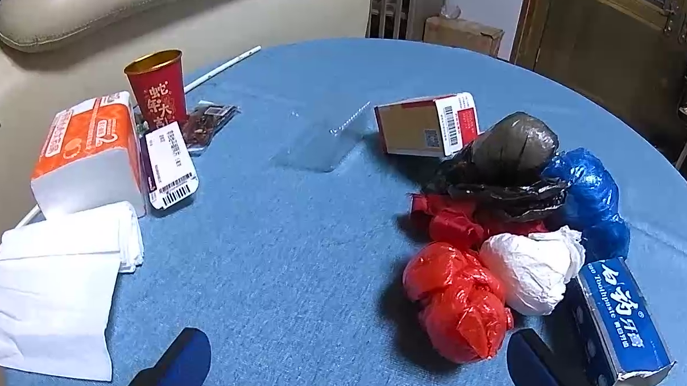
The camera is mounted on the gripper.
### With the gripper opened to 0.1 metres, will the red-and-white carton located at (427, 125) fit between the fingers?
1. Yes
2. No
1

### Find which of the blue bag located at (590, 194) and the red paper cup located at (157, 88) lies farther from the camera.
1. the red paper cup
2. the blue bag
1

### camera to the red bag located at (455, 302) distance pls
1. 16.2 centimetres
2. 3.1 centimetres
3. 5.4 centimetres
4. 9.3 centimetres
1

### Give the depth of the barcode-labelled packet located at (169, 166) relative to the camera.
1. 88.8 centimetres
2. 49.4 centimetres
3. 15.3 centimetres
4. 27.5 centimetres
4

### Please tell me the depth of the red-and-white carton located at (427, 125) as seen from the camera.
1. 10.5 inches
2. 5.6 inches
1

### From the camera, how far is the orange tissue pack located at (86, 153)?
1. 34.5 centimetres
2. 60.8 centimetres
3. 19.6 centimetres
3

